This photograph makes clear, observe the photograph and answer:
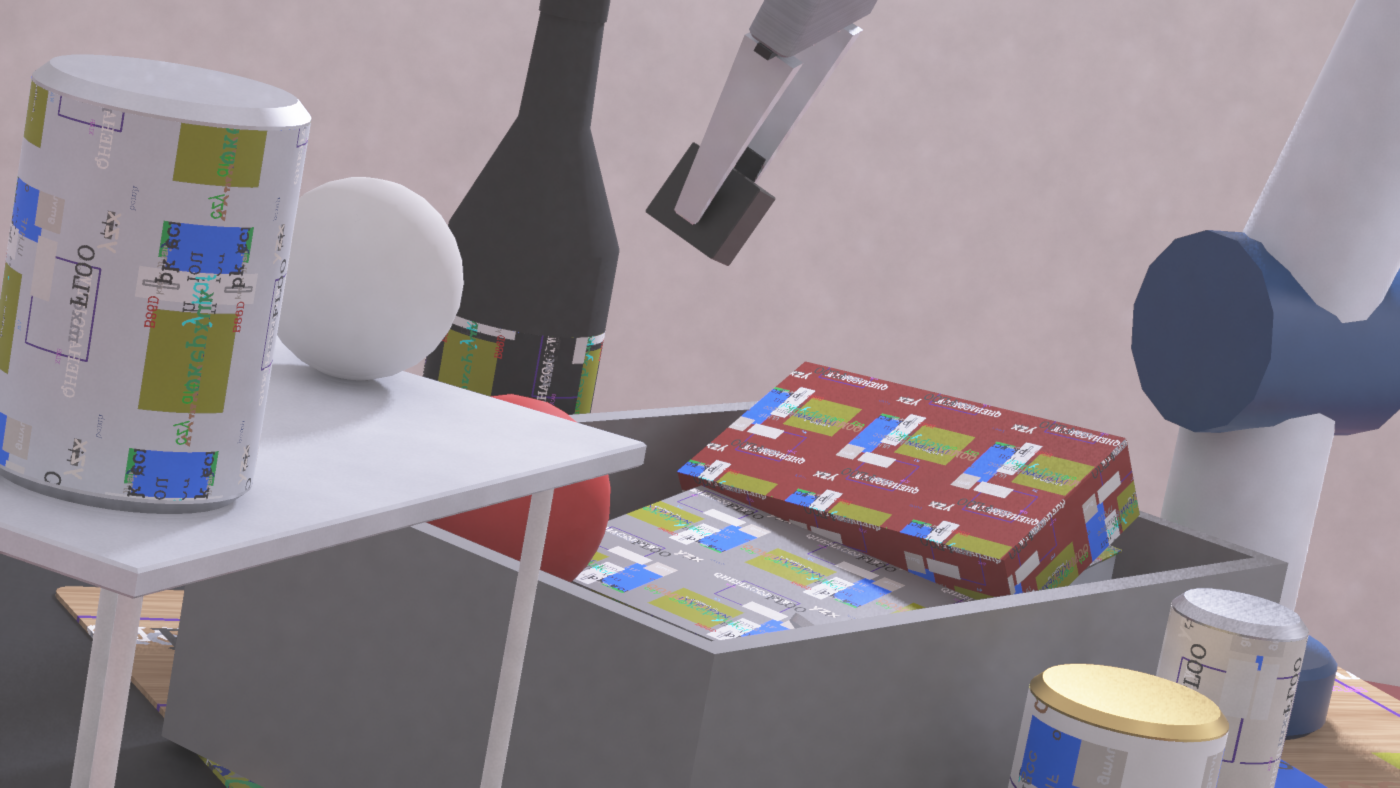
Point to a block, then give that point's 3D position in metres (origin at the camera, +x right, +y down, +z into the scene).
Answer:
(720,215), at (0.012, -0.102, 2.003)

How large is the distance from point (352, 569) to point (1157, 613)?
13.06 inches

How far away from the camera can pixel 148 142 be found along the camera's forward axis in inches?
35.40

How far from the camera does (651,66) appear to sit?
4.199 meters

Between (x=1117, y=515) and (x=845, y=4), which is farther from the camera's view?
(x=845, y=4)

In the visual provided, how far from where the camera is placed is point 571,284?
151.3cm

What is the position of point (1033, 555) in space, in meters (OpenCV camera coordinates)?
(0.134, 0.065, 1.418)

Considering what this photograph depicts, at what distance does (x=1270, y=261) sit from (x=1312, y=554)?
2779 millimetres

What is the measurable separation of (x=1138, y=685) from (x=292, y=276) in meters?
0.382

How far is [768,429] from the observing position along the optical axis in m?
1.521

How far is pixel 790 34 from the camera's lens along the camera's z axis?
75.03 inches

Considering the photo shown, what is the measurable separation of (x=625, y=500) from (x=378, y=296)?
18.10 inches

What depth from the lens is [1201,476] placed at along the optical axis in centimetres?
165.5

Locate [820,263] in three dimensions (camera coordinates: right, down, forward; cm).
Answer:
(14.6, -15.8, 425.3)

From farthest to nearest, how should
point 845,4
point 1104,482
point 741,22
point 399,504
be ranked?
1. point 741,22
2. point 845,4
3. point 1104,482
4. point 399,504

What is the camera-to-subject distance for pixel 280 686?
52.41 inches

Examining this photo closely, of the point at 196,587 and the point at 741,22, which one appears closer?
the point at 196,587

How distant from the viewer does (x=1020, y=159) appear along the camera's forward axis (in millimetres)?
4229

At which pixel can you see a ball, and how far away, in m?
(368,279), 1.089 m
